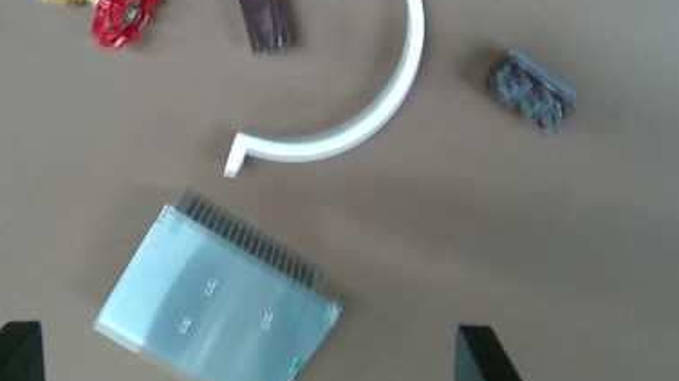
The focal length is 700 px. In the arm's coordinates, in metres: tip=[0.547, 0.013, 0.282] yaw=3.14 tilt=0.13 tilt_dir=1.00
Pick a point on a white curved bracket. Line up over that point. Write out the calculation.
White curved bracket: at (320, 145)
Spot straight below the gripper: (307, 106)
Gap right in the image ≈ 0.009 m
Gap up in the image ≈ -0.021 m
Image right, in the arm's axes = (cos(yaw), sin(yaw)) = (cos(3.14), sin(3.14)) = (-1.000, 0.002)
Image up, in the arm's axes = (-sin(yaw), cos(yaw)) = (-0.002, -1.000)
Move = gap right × image right + gap up × image up = 0.009 × (-1.000, 0.002) + (-0.021) × (-0.002, -1.000) = (-0.009, 0.021) m
New position = tip + move = (0.547, 0.013) + (-0.009, 0.021) = (0.538, 0.034) m
Length of the move = √((-0.009)² + 0.021²) = 0.023 m
Lined up to begin with (within 0.02 m)? 0.023 ≥ 0.02, so no
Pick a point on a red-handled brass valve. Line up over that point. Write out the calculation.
Red-handled brass valve: at (125, 0)
Spot straight below the gripper: (307, 106)
Gap right in the image ≈ -0.101 m
Gap up in the image ≈ 0.072 m
Image right, in the arm's axes = (cos(yaw), sin(yaw)) = (cos(3.14), sin(3.14)) = (-1.000, 0.002)
Image up, in the arm's axes = (-sin(yaw), cos(yaw)) = (-0.002, -1.000)
Move = gap right × image right + gap up × image up = -0.101 × (-1.000, 0.002) + 0.072 × (-0.002, -1.000) = (0.101, -0.072) m
New position = tip + move = (0.547, 0.013) + (0.101, -0.072) = (0.648, -0.059) m
Length of the move = √(0.101² + (-0.072)²) = 0.124 m
Lined up to begin with (within 0.02 m)? 0.124 ≥ 0.02, so no
